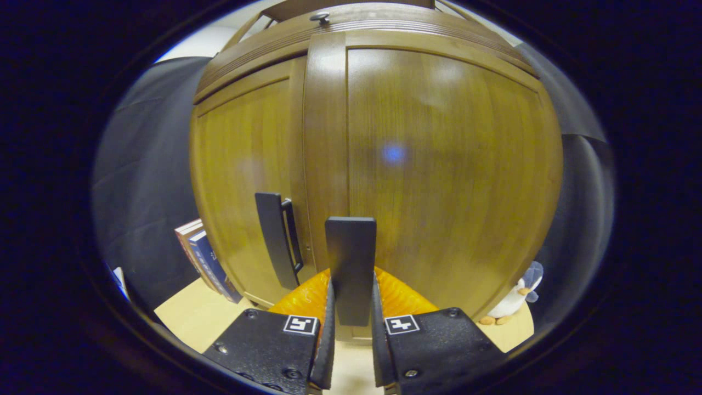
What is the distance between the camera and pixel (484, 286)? ~15.0 centimetres
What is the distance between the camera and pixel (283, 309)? ~7.3 centimetres
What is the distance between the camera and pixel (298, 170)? ~17.0 centimetres
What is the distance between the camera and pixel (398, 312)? ~7.0 centimetres
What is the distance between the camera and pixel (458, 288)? ~16.0 centimetres
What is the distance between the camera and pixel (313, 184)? ~16.9 centimetres
